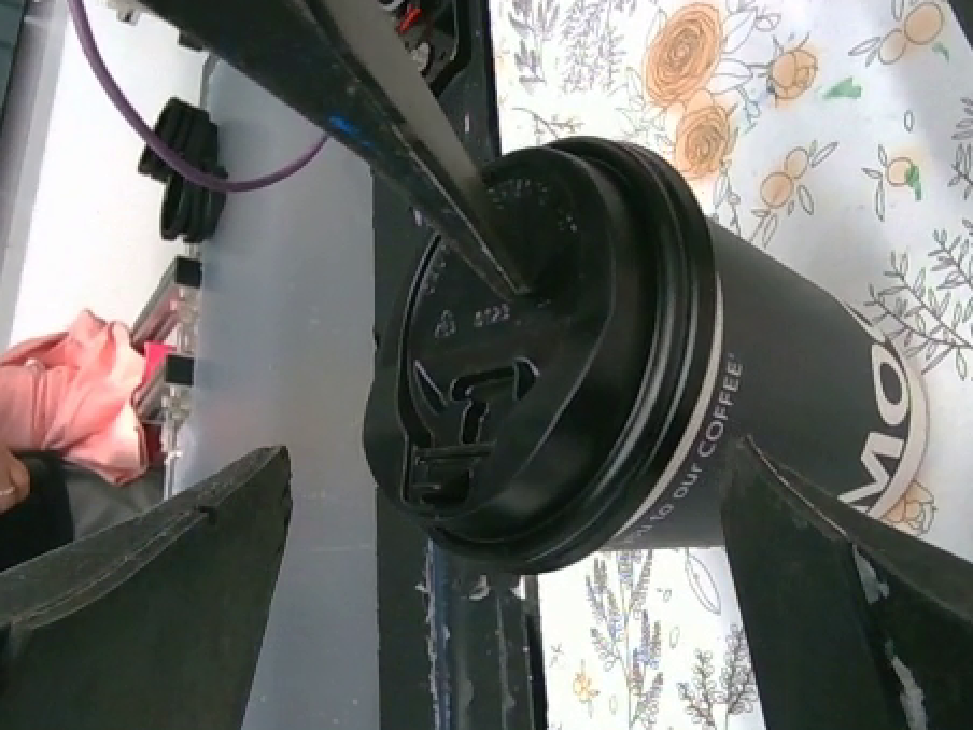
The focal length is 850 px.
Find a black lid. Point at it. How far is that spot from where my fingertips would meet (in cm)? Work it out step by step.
Where the fingertips would meet: at (505, 467), depth ≈ 14.9 cm
Black lid: at (504, 403), depth ≈ 16.1 cm
Forward = object depth - fingertip depth = 16.1 - 14.9 = 1.2 cm
Right of the fingertips ≈ 0.0 cm
Down from the fingertips ≈ -1.1 cm
Total distance = √(forward² + right² + down²) = √(1.2² + 0.0² + (-1.1)²) = 1.6 cm
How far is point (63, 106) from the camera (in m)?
2.394
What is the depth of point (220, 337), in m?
0.763
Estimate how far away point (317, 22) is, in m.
0.117
